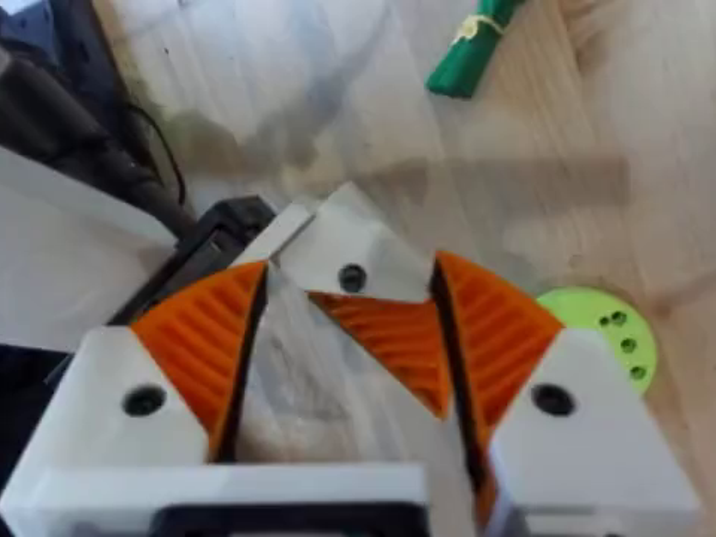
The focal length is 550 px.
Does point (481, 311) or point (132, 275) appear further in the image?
point (132, 275)

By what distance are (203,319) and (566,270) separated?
0.286m

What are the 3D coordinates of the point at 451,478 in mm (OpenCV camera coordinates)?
(67, 153, 403)

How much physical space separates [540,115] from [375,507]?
0.313m

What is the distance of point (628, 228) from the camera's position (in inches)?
13.97

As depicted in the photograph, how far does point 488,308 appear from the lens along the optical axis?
14.7 centimetres

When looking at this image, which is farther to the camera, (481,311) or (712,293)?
(712,293)

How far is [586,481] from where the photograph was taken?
0.327 feet

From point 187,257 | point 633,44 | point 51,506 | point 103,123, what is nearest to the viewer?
point 51,506

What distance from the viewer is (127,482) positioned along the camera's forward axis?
3.71 inches

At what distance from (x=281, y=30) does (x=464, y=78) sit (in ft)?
0.417

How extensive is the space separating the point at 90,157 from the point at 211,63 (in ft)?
0.570

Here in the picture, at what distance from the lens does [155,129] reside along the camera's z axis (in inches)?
15.21

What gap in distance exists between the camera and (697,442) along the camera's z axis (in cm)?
37.5

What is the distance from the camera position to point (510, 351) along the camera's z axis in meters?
0.131

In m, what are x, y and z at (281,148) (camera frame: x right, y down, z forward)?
(-0.054, -0.084, 0.376)

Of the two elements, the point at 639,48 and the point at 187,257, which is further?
the point at 639,48

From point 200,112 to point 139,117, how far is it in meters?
0.047

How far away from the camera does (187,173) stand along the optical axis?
0.390 metres

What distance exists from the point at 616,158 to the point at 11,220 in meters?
0.330

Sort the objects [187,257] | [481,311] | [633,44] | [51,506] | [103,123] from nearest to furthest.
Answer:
[51,506] → [481,311] → [187,257] → [633,44] → [103,123]

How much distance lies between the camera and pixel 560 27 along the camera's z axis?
1.107 feet

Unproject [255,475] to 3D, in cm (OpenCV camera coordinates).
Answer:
(-1.8, 3.6, 9.5)
